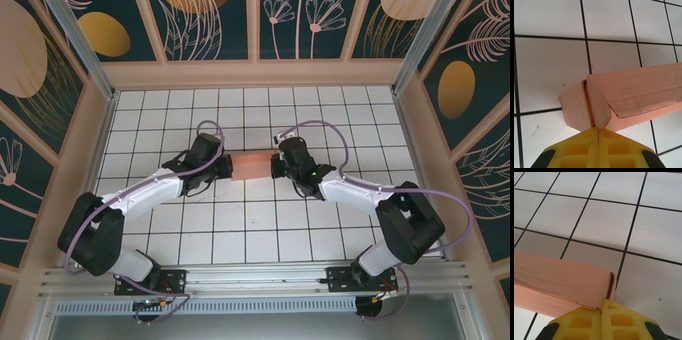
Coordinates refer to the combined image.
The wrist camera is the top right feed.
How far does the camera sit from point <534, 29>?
7.3 in
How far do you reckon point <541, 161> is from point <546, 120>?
5.0 in
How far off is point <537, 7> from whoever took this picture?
7.6 in
